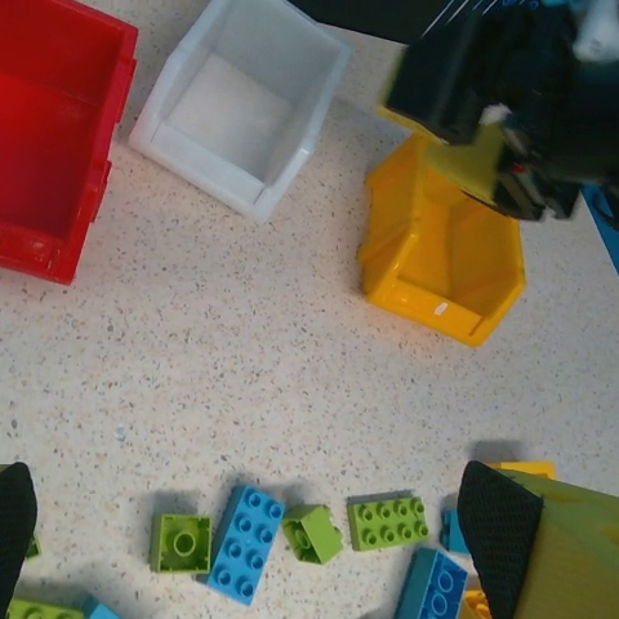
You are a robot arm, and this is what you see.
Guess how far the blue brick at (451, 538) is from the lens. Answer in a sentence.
From where the picture was taken, the blue brick at (451, 538) is about 0.384 m away.

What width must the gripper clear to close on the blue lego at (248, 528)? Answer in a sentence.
The blue lego at (248, 528) measures 0.035 m across.

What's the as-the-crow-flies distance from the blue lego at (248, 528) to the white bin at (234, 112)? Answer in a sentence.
A straight line from the blue lego at (248, 528) to the white bin at (234, 112) would be 0.351 m long.

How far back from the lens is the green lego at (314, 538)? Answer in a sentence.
Looking through the camera, the green lego at (314, 538) is about 0.318 m away.

